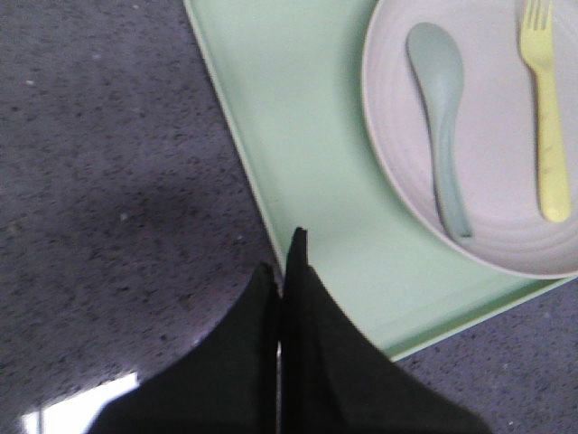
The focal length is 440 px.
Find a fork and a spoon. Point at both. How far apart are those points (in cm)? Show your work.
Fork: pixel (536, 41), depth ~ 32.0 cm
Spoon: pixel (434, 53), depth ~ 28.0 cm
Offset across the image ~ 8.8 cm
Depth offset = 32.0 - 28.0 = 4.0 cm
Distance = sqrt(offset across the image**2 + depth offset**2) = sqrt(8.8**2 + 4.0**2) = 9.7 cm
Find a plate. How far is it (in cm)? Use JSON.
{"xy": [515, 241], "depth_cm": 29.7}
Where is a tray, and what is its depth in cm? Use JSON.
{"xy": [284, 58], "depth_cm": 27.2}
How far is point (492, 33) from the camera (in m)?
0.312
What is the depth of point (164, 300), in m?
0.243
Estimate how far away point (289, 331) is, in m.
0.107
